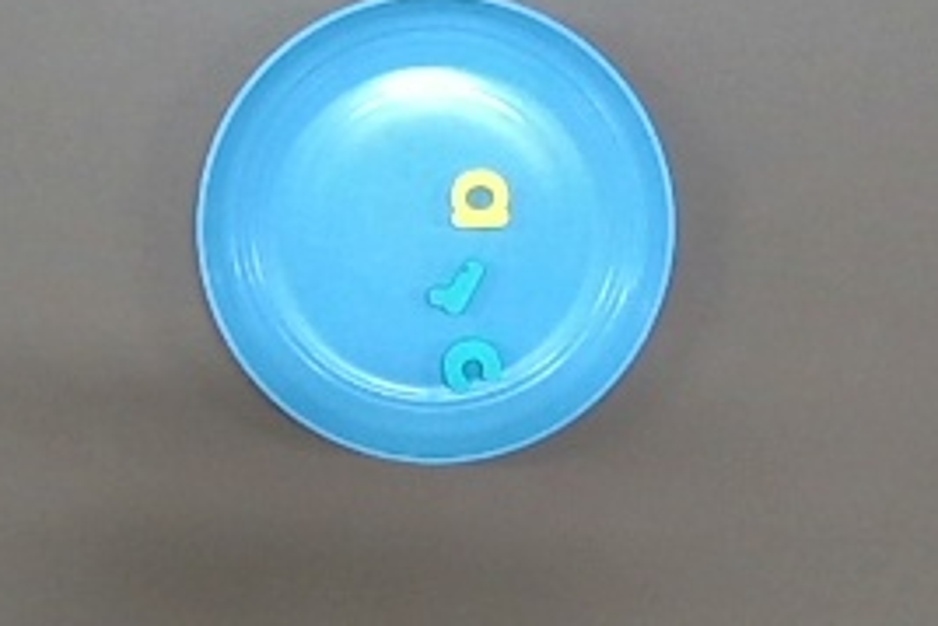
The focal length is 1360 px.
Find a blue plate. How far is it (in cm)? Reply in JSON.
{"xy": [337, 166], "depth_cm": 57.4}
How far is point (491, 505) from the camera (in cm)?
60.3
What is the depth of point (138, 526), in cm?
59.7
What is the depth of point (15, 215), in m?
0.578
